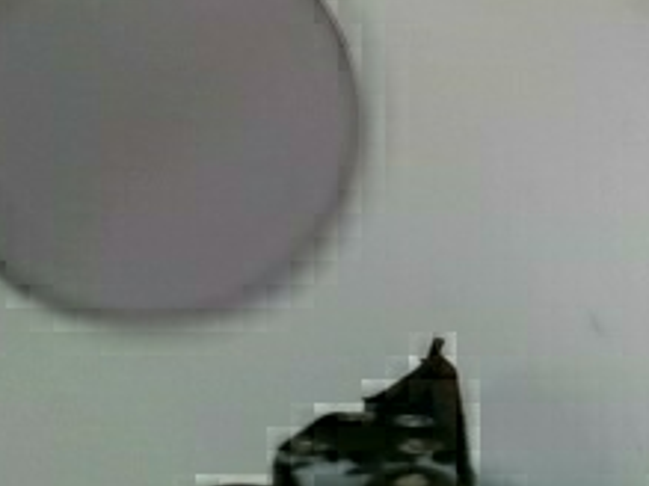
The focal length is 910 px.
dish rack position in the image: Not in the image.
